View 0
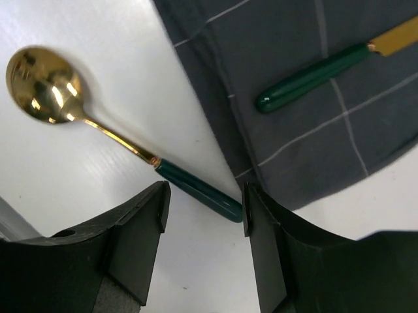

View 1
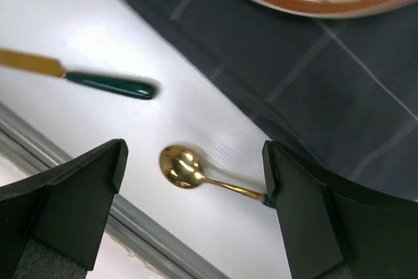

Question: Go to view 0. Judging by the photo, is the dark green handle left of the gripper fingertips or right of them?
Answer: right

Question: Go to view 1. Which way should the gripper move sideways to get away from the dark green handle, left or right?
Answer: right

